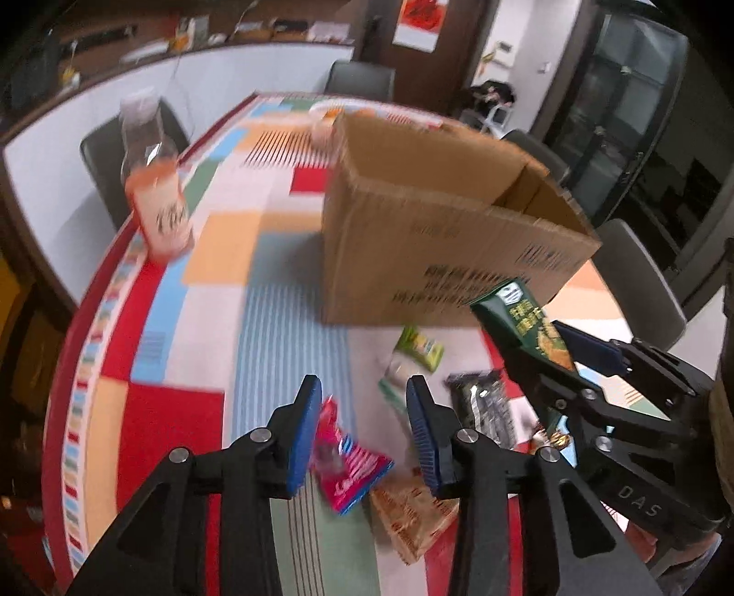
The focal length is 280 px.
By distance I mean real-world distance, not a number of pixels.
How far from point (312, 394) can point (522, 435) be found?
22.9cm

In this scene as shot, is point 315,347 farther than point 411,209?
Yes

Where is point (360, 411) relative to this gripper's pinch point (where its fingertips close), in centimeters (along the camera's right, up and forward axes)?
(-0.3, -4.6, 8.7)

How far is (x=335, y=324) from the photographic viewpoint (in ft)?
0.831

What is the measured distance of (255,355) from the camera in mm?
227

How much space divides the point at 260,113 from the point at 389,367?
30.40 inches

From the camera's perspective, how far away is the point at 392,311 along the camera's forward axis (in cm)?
24.3

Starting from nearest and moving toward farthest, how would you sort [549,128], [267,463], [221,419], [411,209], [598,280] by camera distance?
[267,463] < [411,209] < [221,419] < [598,280] < [549,128]

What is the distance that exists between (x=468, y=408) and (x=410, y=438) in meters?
0.055

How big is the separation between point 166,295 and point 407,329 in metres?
0.250

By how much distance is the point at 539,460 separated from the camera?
6.2cm

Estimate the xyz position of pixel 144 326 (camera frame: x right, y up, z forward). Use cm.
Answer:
(-21.5, -1.5, 21.6)

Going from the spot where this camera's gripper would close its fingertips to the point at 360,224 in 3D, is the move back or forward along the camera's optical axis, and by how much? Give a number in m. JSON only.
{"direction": "forward", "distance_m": 0.028}

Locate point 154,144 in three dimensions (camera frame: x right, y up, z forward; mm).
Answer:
(-192, 154, 170)

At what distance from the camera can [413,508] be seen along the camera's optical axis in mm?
154

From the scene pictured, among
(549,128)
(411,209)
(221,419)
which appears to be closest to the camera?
(411,209)

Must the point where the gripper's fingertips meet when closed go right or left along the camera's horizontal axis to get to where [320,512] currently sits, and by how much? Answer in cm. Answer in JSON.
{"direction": "left", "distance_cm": 3.1}

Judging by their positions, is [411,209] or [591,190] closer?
[411,209]

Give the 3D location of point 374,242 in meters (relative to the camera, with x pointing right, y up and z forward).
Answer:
(0.007, 0.043, 0.171)

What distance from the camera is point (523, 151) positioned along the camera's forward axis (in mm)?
719

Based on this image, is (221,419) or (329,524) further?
(221,419)

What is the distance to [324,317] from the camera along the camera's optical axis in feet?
0.816

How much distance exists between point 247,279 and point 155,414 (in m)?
0.162

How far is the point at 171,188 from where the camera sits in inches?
8.19

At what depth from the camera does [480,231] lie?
0.546 feet

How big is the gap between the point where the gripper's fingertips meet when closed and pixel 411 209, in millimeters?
98
